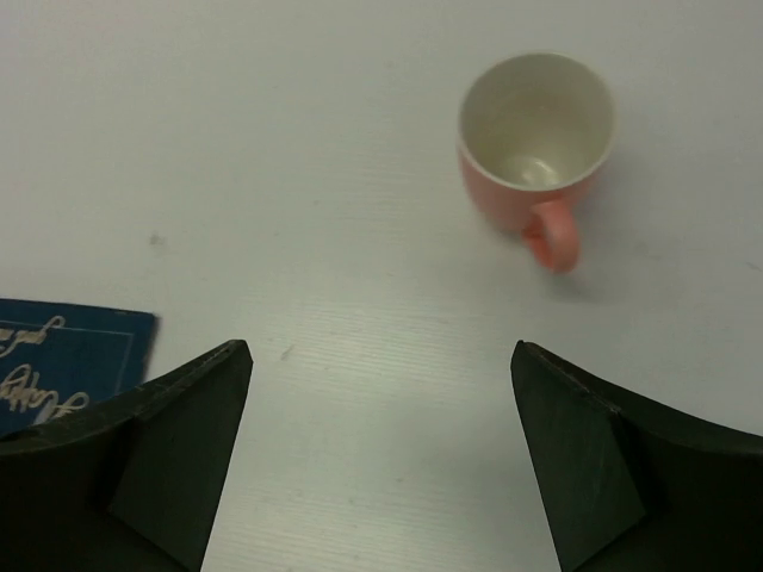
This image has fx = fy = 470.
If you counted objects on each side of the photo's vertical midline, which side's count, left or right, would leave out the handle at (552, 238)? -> left
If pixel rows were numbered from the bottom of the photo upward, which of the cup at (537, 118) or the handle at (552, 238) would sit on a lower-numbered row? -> the handle
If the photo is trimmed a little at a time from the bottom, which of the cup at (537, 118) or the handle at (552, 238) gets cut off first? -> the handle
